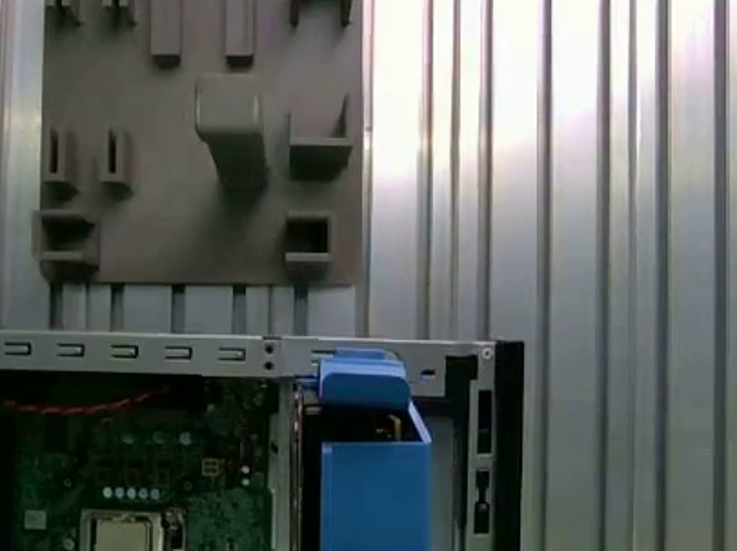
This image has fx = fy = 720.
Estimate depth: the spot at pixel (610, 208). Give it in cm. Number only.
49.6
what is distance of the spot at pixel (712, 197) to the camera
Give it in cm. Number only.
50.4
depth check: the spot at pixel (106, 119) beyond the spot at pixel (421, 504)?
Yes.
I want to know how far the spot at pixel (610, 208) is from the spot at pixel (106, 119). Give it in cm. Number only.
33.4
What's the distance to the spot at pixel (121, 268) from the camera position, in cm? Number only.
44.7
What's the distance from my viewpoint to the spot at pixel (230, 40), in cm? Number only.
46.1
